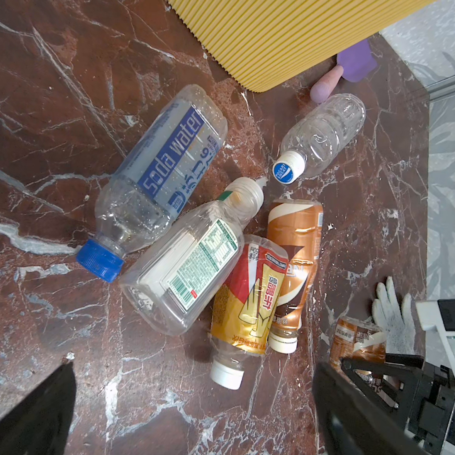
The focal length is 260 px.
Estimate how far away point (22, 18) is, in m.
0.198
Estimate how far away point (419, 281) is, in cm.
58.6
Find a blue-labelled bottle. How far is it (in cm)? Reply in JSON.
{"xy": [142, 200], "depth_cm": 18.8}
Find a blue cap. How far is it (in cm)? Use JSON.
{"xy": [95, 258], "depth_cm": 18.5}
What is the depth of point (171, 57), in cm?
26.5
